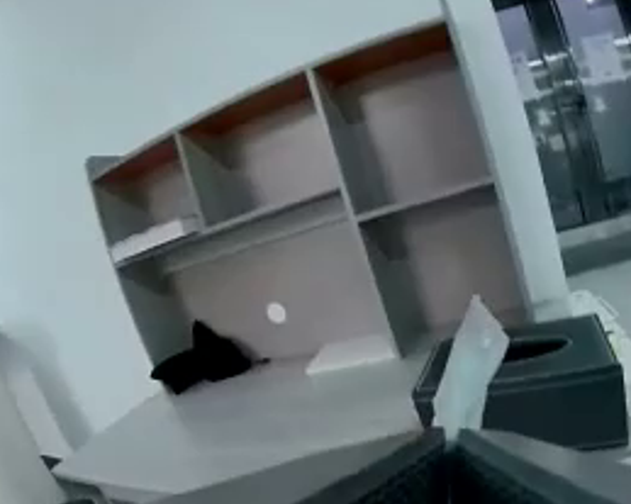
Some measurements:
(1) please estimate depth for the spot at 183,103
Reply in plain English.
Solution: The estimated depth of the spot at 183,103 from the camera is 93.1 centimeters.
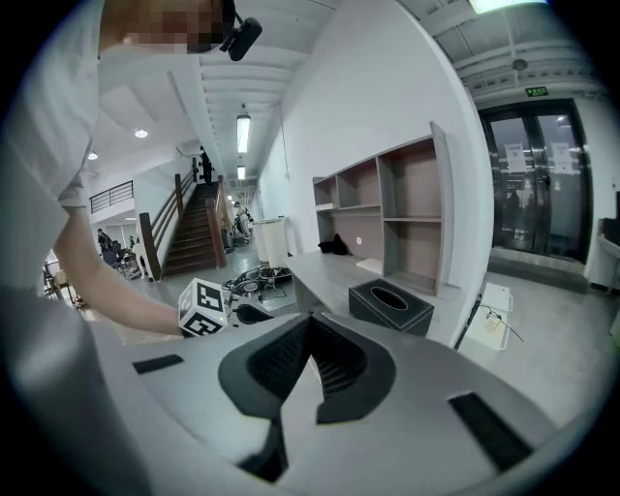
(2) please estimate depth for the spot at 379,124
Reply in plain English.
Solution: The estimated depth of the spot at 379,124 from the camera is 62.6 centimeters.
